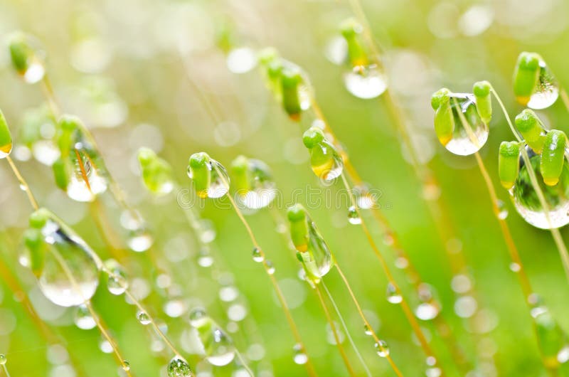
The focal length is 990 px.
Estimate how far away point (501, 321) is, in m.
0.061
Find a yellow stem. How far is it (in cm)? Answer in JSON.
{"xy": [334, 332], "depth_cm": 4.6}
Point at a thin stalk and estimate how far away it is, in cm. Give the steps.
Pixel: (68, 271)
Opposite edges: (6, 156), (130, 375)
Apparent size = sqrt((130 - 6)^2 + (375 - 156)^2) = 252 px
True size ≈ 1.1 cm
Depth = focal length * true size / apparent size = 990 * 1.1 / 252 = 4.3 cm
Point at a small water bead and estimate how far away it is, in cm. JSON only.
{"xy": [72, 266], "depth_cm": 4.4}
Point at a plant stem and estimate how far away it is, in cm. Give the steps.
Pixel: (390, 278)
Opposite edges: (341, 174), (443, 373)
Apparent size = sqrt((443 - 341)^2 + (373 - 174)^2) = 224 px
True size ≈ 1.1 cm
Depth = focal length * true size / apparent size = 990 * 1.1 / 224 = 4.9 cm
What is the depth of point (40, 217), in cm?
4.2
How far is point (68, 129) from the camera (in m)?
0.047
